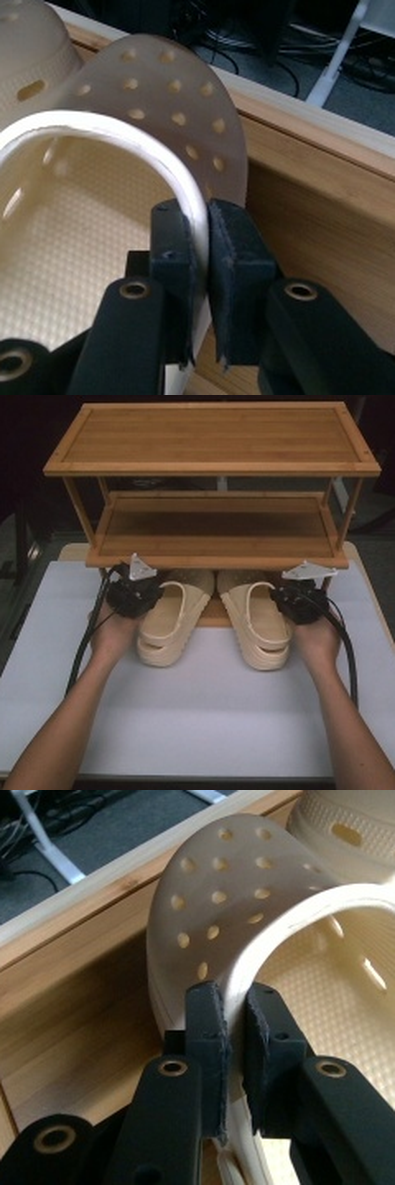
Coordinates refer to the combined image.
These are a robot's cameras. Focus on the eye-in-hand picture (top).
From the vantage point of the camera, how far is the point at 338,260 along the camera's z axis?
22.4 centimetres

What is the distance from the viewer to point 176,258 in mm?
78

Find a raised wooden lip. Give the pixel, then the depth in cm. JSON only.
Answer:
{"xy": [347, 157], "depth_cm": 28.3}

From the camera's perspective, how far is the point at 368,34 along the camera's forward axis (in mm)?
1792

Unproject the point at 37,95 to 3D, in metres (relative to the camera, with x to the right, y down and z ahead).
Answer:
(-0.091, -0.058, 0.206)

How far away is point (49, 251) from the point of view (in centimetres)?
17.5

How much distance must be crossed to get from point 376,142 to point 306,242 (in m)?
0.16

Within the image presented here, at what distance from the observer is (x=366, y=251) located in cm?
23.2

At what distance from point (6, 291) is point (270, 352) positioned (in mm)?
135

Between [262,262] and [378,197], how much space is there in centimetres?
21.5

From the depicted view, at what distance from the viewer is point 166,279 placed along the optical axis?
0.251 feet

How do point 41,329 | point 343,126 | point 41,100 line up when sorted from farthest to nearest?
1. point 343,126
2. point 41,100
3. point 41,329

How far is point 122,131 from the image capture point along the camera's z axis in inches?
3.95

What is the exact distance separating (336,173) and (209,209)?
189 mm

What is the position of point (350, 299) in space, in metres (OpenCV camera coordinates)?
(0.080, 0.054, 0.208)

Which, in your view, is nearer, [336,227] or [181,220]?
[181,220]

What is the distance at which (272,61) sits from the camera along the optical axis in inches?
61.21

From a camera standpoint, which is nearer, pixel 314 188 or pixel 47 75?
pixel 47 75
